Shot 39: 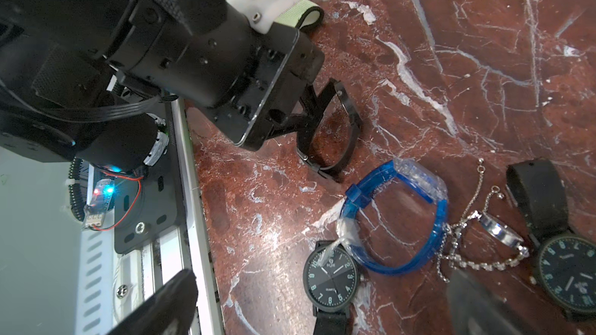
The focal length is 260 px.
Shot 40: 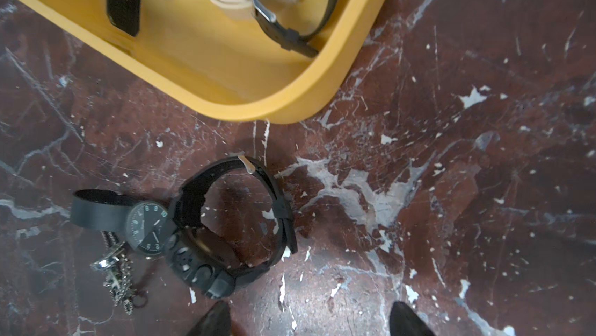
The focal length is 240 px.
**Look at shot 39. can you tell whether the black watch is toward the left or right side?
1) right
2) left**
1

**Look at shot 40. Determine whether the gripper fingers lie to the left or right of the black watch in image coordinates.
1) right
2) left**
1

